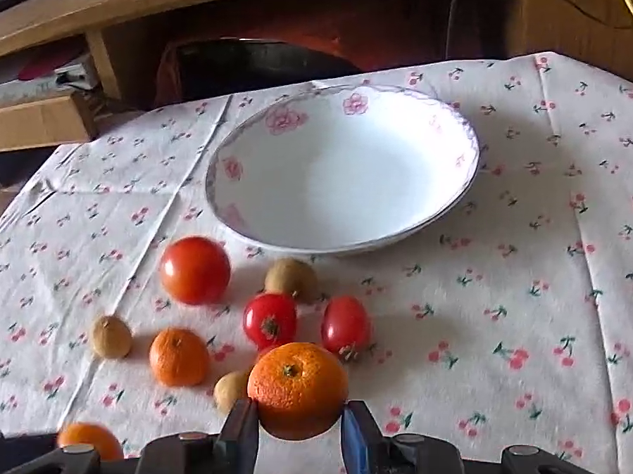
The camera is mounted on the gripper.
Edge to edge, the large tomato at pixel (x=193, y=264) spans 4 centimetres.
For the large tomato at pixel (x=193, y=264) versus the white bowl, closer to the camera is the large tomato.
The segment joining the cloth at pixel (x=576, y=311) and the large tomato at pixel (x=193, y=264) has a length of 22 centimetres.
